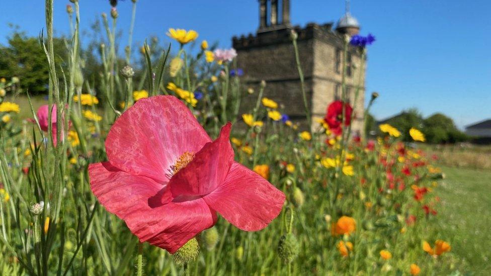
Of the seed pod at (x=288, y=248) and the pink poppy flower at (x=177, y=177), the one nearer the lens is the pink poppy flower.
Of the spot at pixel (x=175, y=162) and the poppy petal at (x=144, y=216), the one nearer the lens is the poppy petal at (x=144, y=216).
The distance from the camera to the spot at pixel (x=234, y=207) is twenty centimetres.
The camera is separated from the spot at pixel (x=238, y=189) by twenty centimetres.
